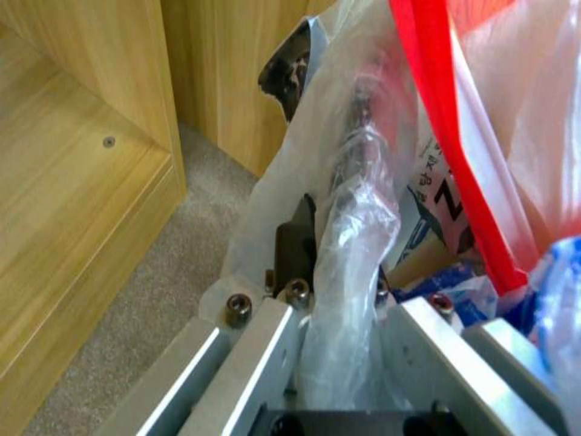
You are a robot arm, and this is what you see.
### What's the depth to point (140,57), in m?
Around 0.295 metres.

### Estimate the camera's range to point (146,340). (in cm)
About 37.0 centimetres from the camera.

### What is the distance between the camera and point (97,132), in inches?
Somewhere near 14.4 inches.

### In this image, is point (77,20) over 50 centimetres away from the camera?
no

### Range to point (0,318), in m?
It's roughly 0.272 metres from the lens.

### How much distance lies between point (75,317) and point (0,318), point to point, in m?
~0.061 metres

